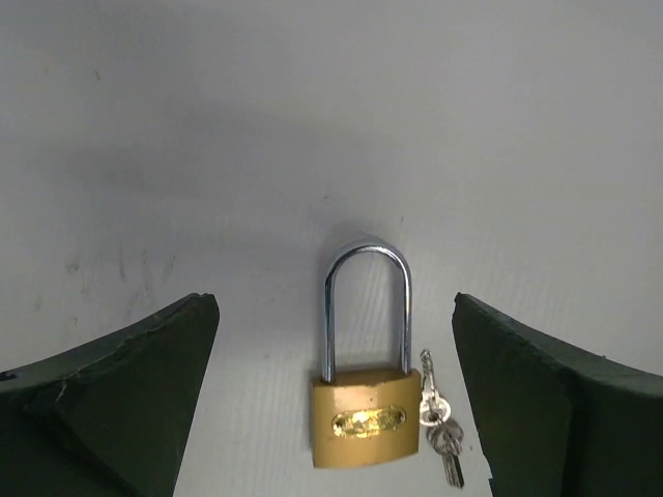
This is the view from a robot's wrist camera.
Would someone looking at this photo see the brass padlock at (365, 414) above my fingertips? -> no
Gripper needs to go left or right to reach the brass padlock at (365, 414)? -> right
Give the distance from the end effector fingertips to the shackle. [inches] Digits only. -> 2.5
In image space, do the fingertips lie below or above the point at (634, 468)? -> above
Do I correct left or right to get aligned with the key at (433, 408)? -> right
